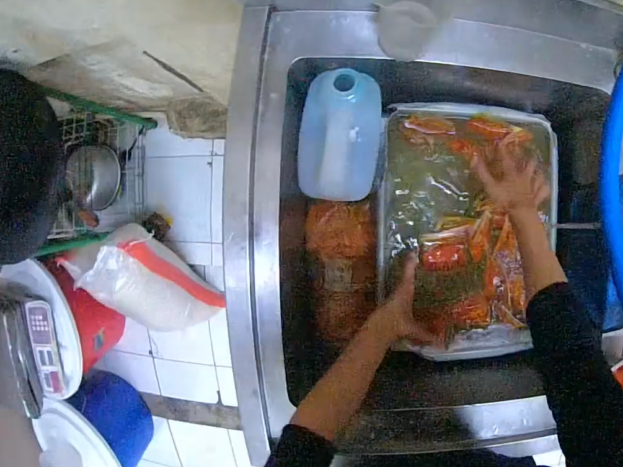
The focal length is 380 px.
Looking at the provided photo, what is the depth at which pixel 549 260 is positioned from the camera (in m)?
0.424

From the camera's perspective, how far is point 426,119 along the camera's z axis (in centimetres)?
62.4

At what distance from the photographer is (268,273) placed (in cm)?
51.5

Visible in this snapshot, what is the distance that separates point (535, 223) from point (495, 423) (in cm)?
32.1

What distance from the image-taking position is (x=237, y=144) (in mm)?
486

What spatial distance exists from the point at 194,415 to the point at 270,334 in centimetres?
126.1

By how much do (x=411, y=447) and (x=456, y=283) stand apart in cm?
29.8

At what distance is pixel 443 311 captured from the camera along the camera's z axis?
2.075ft

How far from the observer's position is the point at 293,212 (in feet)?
2.523

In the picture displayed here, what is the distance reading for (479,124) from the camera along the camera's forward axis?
61.3 cm

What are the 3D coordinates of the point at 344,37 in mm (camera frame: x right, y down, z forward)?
(32, -267, 475)

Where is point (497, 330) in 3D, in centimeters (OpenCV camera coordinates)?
(33.3, 18.3, 62.5)

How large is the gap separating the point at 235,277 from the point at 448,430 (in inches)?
15.28

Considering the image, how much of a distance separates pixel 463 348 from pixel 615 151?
0.508m

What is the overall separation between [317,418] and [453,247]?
0.387 meters

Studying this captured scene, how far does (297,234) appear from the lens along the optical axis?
2.513 feet

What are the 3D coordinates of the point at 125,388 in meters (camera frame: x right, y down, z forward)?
(-0.858, 0.648, 1.436)

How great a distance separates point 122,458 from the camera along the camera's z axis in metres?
1.350
